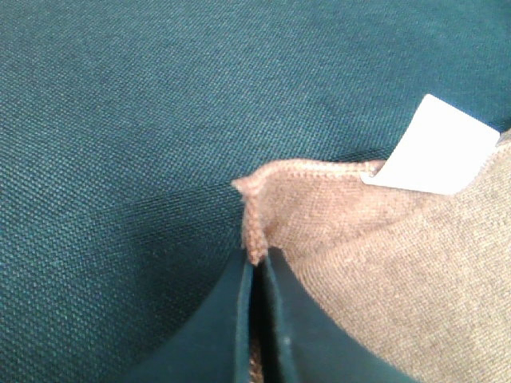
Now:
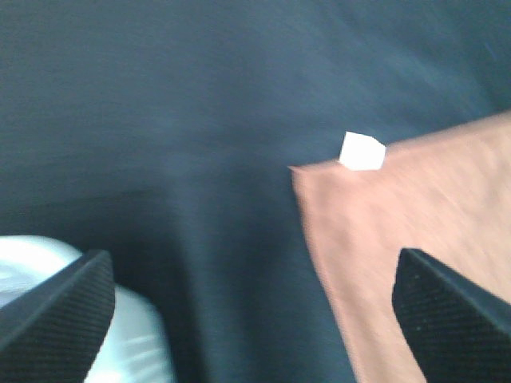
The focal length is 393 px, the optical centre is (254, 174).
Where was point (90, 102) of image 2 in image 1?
out of view
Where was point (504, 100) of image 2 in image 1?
out of view
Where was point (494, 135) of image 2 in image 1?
out of view
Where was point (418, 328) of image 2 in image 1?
on the gripper
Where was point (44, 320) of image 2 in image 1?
on the gripper
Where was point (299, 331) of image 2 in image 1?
out of view
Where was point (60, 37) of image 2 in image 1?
out of view
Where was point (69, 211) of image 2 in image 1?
out of view
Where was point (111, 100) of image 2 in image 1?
out of view
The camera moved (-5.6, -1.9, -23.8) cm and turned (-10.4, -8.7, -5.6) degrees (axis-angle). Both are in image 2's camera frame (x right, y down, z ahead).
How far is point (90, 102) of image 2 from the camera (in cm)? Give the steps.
In image 1: out of view, so can't triangulate
Depth ≈ 43.6 cm
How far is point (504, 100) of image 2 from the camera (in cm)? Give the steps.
In image 1: out of view, so can't triangulate
Depth ≈ 43.9 cm
